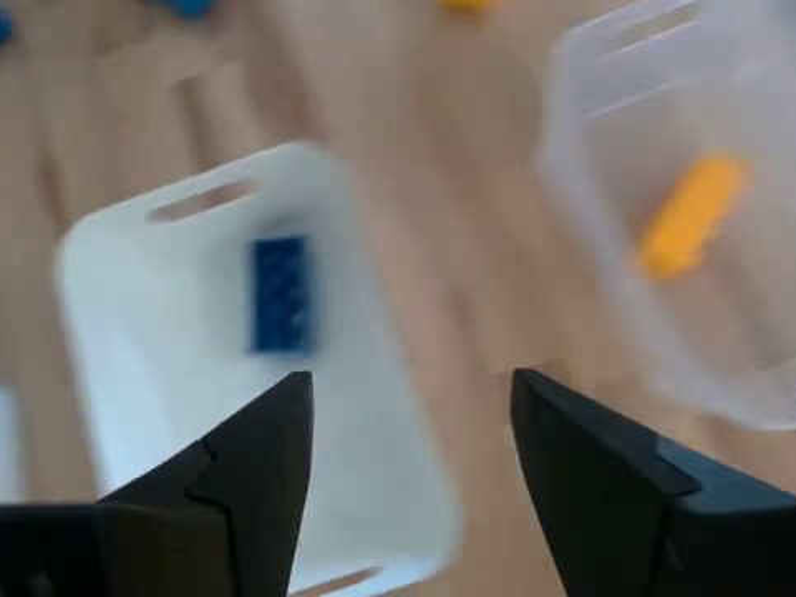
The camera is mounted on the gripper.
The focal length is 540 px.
<question>Would a 10 cm advance of the TCP along its approach vector fall short of the yellow block located at (700, 201)? Return JSON.</question>
<answer>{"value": true}</answer>
<question>Say how far the tool tip is from the blue block located at (281, 257). Give it in centimeters. Roughly is fine. Return JSON.</question>
<answer>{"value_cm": 20}</answer>
<question>Left or right of the gripper: the yellow block located at (700, 201)? Return JSON.</question>
<answer>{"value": "right"}</answer>
